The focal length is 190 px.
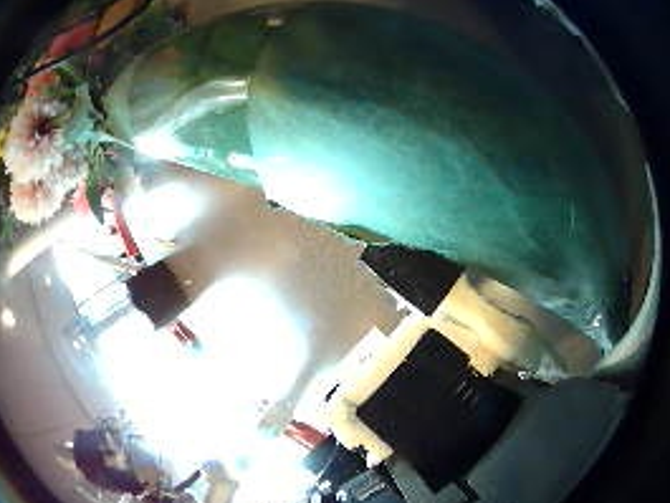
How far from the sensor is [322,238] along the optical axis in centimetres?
8.8

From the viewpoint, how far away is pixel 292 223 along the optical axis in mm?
92

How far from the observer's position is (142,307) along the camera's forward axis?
0.684 ft

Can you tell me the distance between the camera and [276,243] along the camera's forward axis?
0.103 meters

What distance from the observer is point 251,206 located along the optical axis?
0.098 m

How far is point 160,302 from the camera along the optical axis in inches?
9.34
